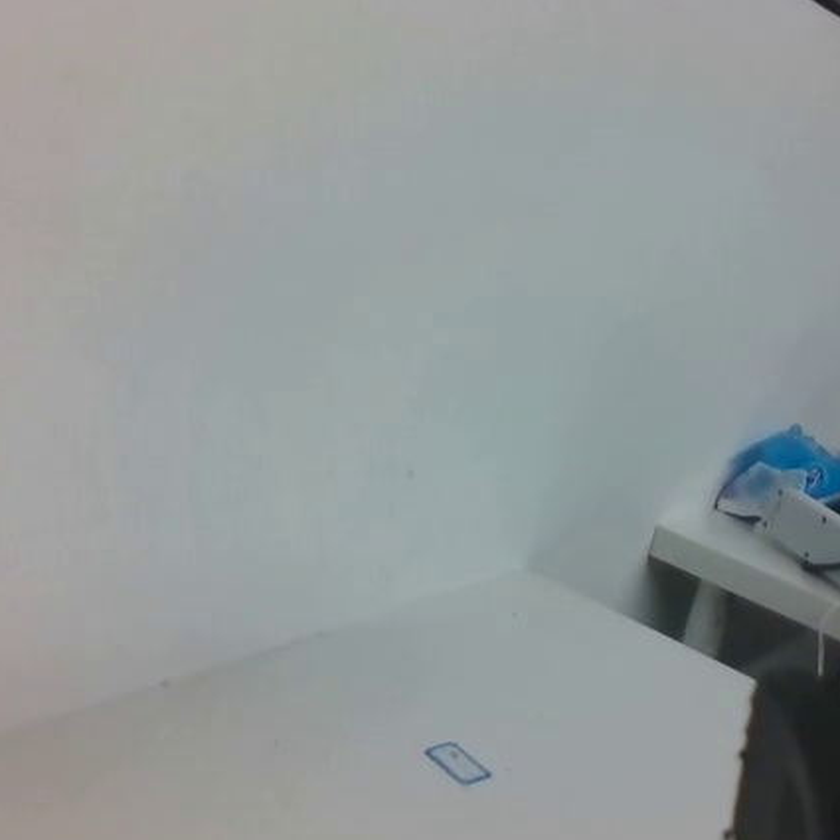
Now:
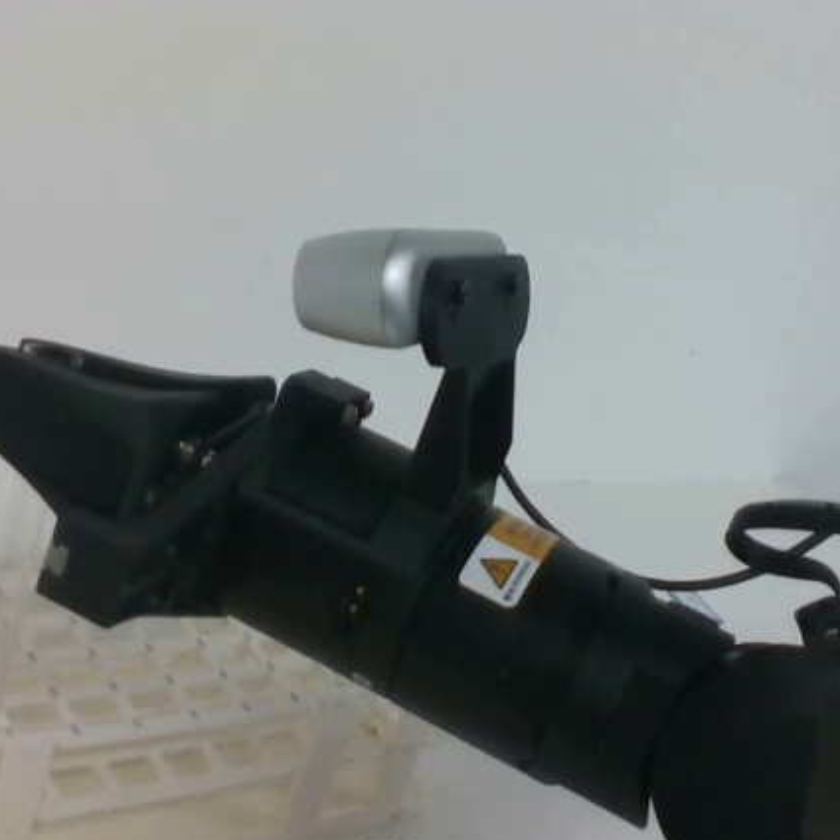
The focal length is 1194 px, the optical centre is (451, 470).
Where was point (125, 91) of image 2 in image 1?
out of view
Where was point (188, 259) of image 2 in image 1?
out of view
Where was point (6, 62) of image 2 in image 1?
out of view
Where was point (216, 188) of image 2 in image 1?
out of view
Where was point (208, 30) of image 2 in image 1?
out of view
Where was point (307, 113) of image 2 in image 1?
out of view
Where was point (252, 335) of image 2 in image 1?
out of view
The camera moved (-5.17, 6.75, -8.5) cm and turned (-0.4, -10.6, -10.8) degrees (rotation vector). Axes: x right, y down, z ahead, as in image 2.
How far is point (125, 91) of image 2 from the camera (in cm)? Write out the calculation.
Match in image 1: out of view, so can't triangulate
Estimated depth ≈ 47.0 cm
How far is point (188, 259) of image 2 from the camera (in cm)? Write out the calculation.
Match in image 1: out of view, so can't triangulate
Estimated depth ≈ 51.4 cm
